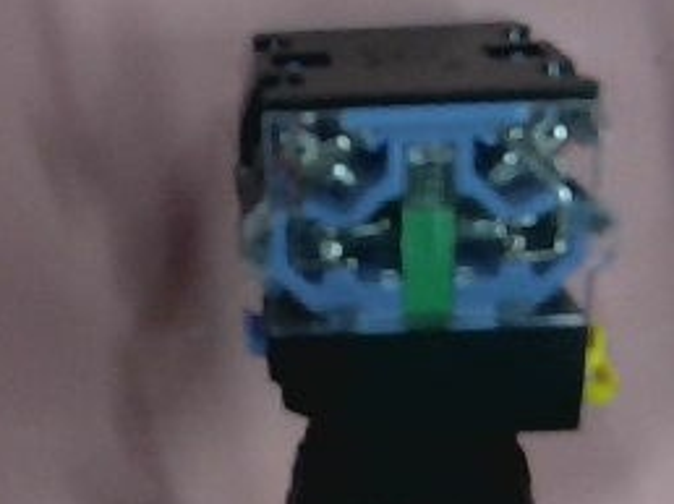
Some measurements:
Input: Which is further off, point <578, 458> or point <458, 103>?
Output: Of point <578, 458> and point <458, 103>, the more distant from the viewpoint is point <578, 458>.
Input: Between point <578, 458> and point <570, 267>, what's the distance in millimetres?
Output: The vector from point <578, 458> to point <570, 267> has a length of 45 mm.
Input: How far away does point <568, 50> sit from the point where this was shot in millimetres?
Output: The distance from the camera to point <568, 50> is 142 mm.
